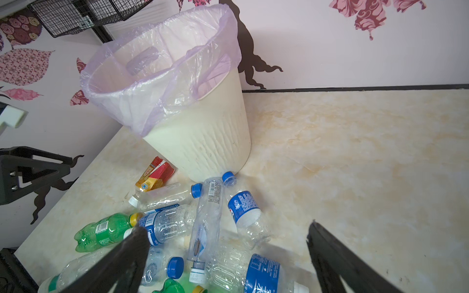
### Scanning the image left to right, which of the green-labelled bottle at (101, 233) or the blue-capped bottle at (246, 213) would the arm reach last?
the blue-capped bottle

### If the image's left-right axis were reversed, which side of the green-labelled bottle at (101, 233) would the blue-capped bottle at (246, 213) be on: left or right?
left

